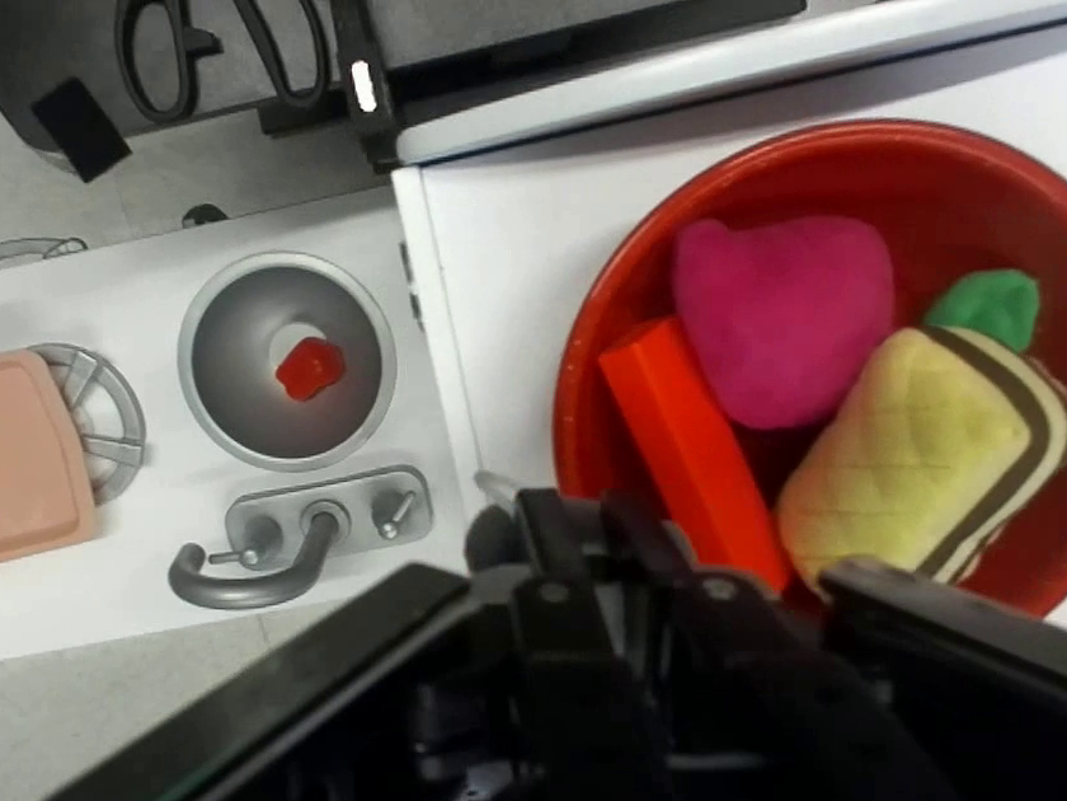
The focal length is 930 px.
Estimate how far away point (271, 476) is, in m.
0.71
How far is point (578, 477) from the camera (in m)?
0.26
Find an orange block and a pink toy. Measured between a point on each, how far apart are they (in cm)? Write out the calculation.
Orange block: at (678, 424), depth ~ 26.1 cm
Pink toy: at (780, 287), depth ~ 25.5 cm
Offset in the image plane ~ 4.5 cm
Depth offset = 26.1 - 25.5 = 0.6 cm
Distance = sqrt(offset in the image plane**2 + depth offset**2) = sqrt(4.5**2 + 0.6**2) = 4.5 cm
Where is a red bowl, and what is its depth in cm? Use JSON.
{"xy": [967, 205], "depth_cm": 25.4}
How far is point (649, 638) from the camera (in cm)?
14.0
